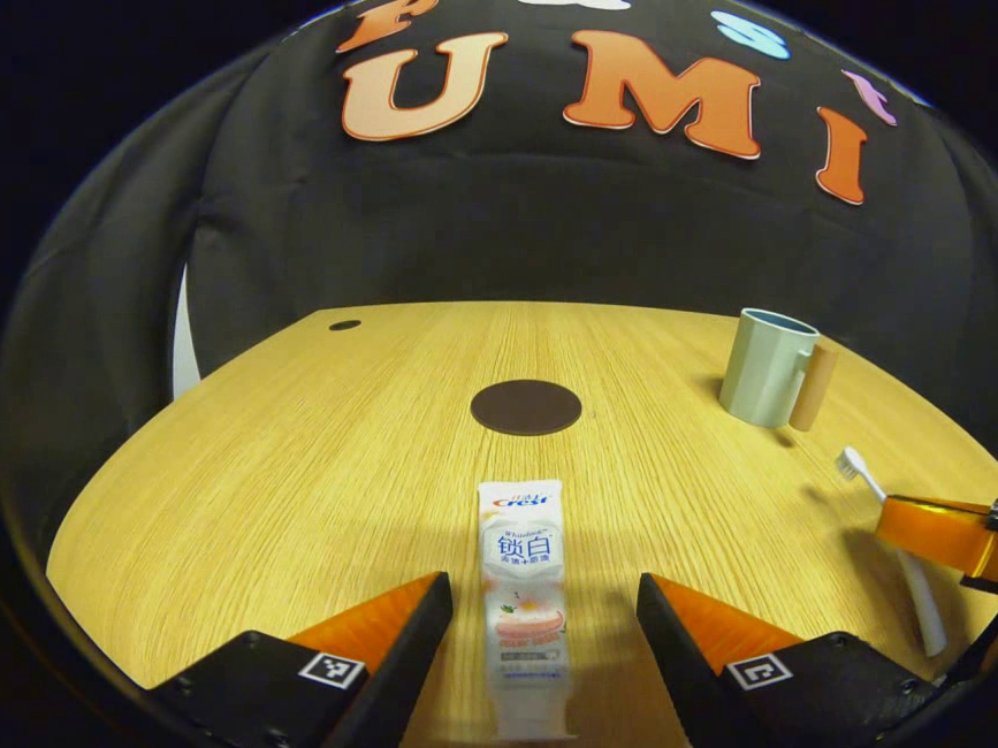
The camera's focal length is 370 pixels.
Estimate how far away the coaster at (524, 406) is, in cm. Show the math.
True span ≈ 10.2 cm
Edge pixels: (470, 407), (581, 407)
Apparent span = 581 - 470 = 111 px
Distance = focal length * true span / apparent span = 370 * 10.2 / 111 = 34.0 cm
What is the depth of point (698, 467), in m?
0.264
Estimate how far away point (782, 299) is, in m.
0.664
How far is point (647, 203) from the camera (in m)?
0.540
